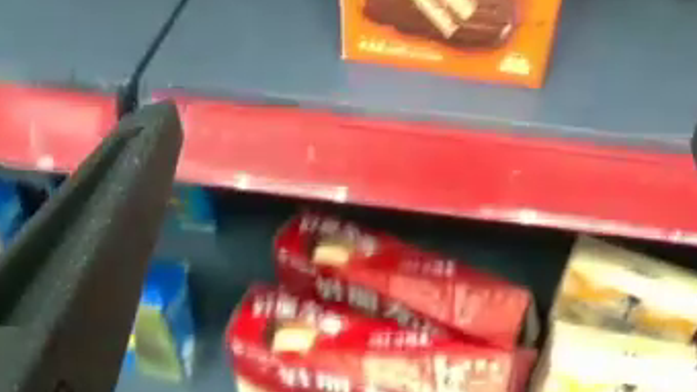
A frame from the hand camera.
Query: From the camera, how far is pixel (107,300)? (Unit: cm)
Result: Pixel (107,300) is at a depth of 9.5 cm.
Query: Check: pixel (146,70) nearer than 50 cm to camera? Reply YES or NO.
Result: YES.
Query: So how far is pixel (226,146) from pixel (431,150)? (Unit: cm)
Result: The distance separating pixel (226,146) and pixel (431,150) is roughly 11.3 cm.
